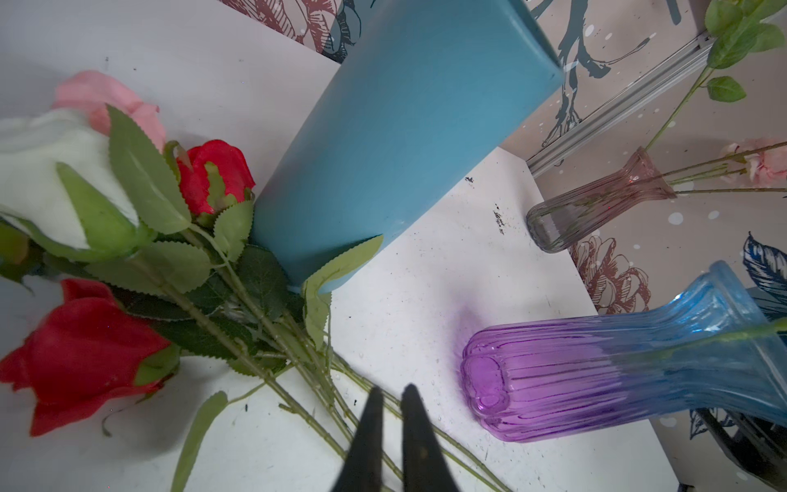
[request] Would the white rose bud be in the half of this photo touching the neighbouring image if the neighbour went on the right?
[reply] No
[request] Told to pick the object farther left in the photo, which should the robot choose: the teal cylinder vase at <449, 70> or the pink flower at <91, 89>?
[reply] The pink flower
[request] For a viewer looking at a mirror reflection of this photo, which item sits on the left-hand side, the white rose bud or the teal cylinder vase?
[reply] The teal cylinder vase
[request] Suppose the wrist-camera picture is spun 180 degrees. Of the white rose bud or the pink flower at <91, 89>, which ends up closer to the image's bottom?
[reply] The pink flower
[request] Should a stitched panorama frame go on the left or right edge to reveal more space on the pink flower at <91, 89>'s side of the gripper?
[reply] Left
